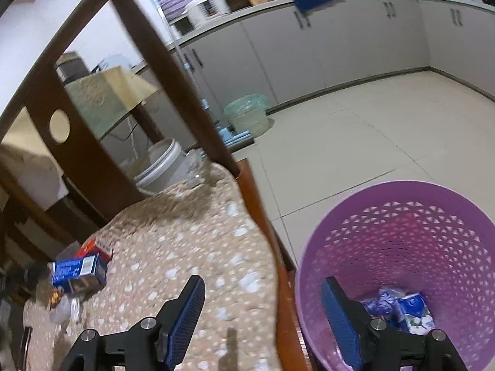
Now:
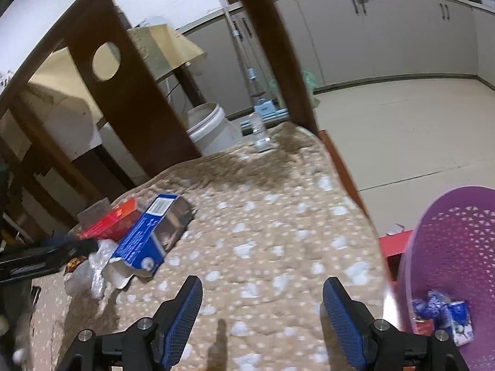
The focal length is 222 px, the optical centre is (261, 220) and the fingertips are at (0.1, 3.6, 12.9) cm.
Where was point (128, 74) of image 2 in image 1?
[77, 137]
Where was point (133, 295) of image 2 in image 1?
[102, 318]
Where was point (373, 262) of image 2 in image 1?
[265, 272]
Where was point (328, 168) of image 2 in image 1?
[235, 196]
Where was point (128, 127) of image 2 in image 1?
[84, 180]
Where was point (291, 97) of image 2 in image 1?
[202, 140]
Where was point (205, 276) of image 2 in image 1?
[147, 296]
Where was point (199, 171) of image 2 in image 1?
[144, 211]
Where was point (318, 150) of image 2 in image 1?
[228, 182]
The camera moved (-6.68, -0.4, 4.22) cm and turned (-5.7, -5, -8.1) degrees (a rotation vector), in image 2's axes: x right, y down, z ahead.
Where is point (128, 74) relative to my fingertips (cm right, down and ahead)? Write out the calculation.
In image 1: (77, 137)
Lens distortion: too large to triangulate
Estimated depth ≈ 18.1 cm
Right of the camera ≈ -15.4 cm
Down from the camera ≈ -17.0 cm
From the fingertips = (right, down, depth) - fingertips = (-15.4, -17.0, 18.1) - (0.1, 3.6, 12.9) = (-15.5, -20.6, 5.2) cm
Is that point where the fingertips would close? no
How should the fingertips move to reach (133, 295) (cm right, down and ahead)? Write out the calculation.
In image 1: (102, 318)
Lens distortion: too large to triangulate
Estimated depth ≈ 20.9 cm
Right of the camera ≈ -14.4 cm
Down from the camera ≈ 8.3 cm
From the fingertips = (right, down, depth) - fingertips = (-14.4, 8.3, 20.9) - (0.1, 3.6, 12.9) = (-14.5, 4.7, 8.0) cm
Is that point where the fingertips would close? no
